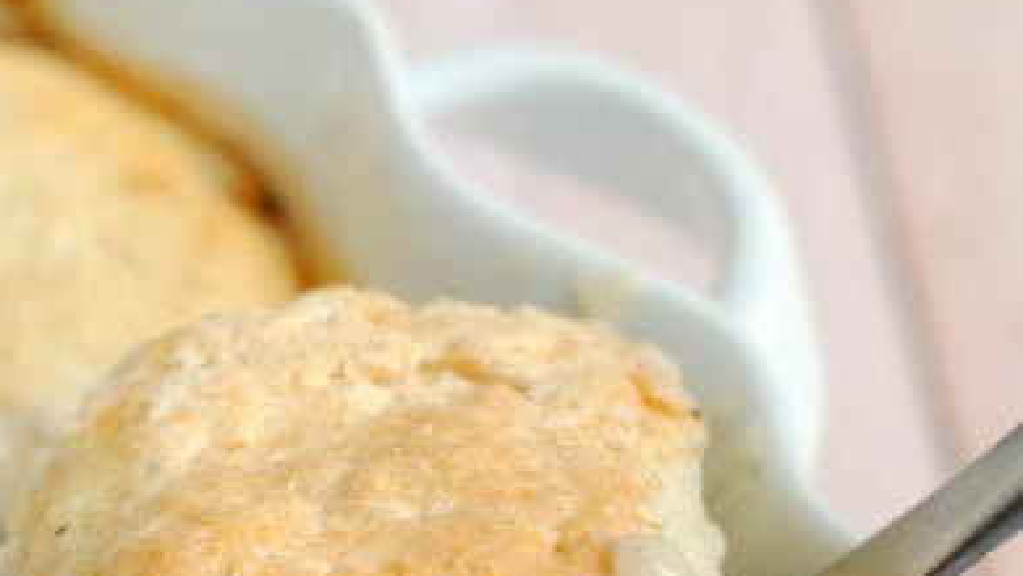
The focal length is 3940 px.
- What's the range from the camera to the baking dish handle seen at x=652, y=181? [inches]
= 18.7
